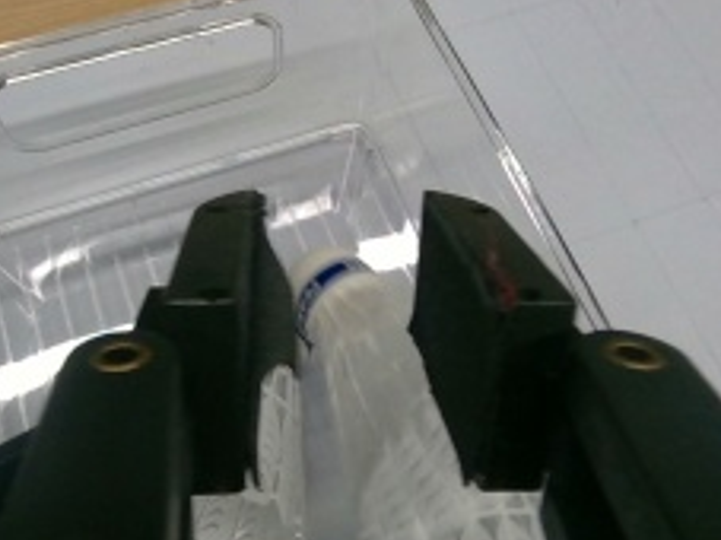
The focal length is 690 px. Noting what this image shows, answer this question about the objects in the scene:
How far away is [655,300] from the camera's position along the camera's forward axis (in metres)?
0.248

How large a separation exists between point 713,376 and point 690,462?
0.197 metres

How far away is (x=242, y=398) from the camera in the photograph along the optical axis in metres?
0.083

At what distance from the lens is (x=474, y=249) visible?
0.097 m

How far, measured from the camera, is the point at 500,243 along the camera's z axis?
0.099m

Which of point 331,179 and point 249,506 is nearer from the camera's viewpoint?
point 249,506

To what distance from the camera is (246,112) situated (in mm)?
260

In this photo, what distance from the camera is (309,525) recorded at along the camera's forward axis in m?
0.205

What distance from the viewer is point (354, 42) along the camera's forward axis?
0.278 meters

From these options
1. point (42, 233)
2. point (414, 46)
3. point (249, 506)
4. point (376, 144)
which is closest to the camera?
point (249, 506)

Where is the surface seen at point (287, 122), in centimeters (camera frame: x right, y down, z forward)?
(-2.8, -5.5, 26.0)

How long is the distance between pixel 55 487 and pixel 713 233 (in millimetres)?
258

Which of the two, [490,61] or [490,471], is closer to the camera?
[490,471]

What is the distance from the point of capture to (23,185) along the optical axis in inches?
9.35

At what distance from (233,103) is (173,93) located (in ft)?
0.077

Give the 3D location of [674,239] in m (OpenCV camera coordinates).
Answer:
(0.113, -0.011, 0.258)

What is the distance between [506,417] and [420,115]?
19.6 centimetres
